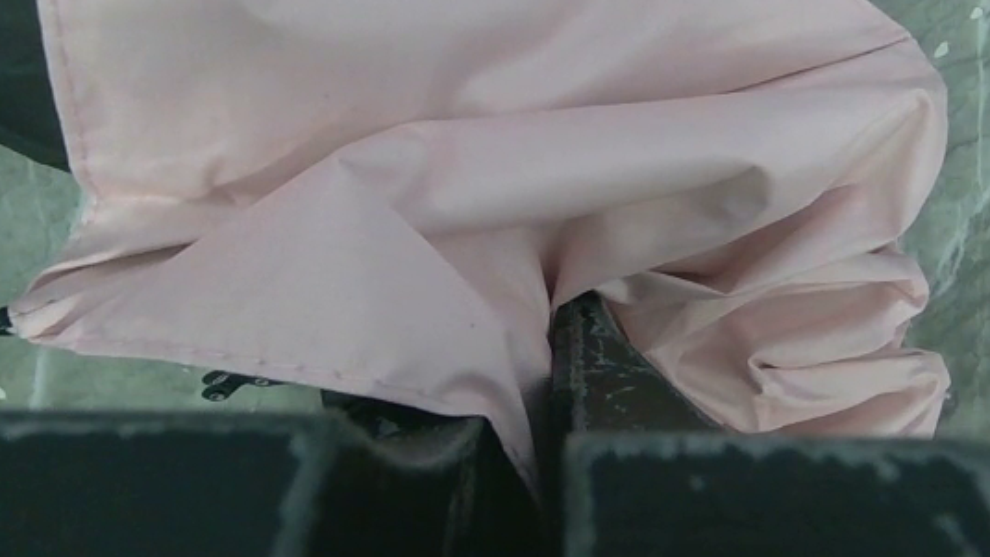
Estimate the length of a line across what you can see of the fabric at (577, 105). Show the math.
Actual size: about 15.2 cm
Opposite edges: (58, 105), (942, 105)
Apparent size = 942 - 58 = 884 px
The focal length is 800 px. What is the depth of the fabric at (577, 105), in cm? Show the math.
Distance from the camera = focal length * actual size / apparent size = 800 * 15.2 / 884 = 13.8 cm
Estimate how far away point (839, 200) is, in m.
0.149
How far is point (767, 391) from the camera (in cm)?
15.7
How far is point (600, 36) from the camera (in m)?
0.143
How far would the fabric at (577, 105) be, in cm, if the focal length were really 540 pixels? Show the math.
Distance from the camera = focal length * actual size / apparent size = 540 * 15.2 / 884 = 9.3 cm
